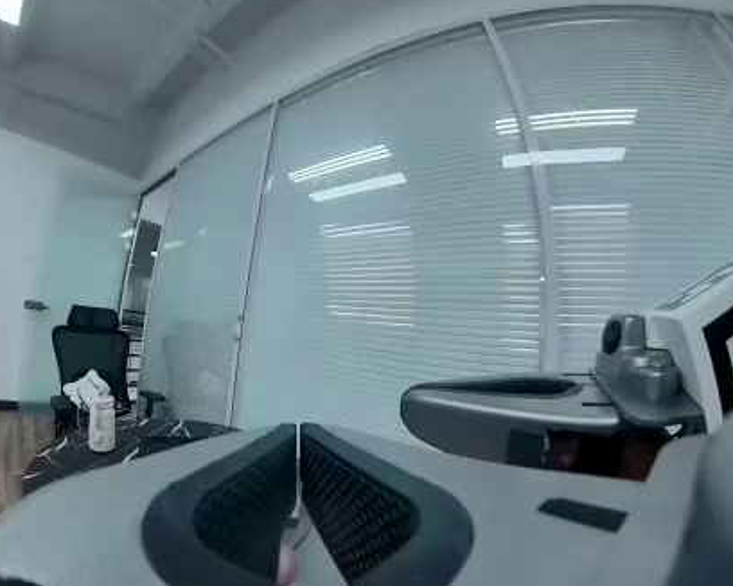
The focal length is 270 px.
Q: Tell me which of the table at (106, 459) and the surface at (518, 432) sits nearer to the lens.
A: surface at (518, 432)
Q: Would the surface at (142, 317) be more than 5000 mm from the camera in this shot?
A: No.
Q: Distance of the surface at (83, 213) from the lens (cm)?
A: 163.6
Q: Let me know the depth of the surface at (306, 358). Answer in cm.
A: 95.7
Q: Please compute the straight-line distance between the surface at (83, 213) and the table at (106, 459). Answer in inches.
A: 102.8
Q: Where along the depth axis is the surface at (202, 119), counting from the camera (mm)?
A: 1742
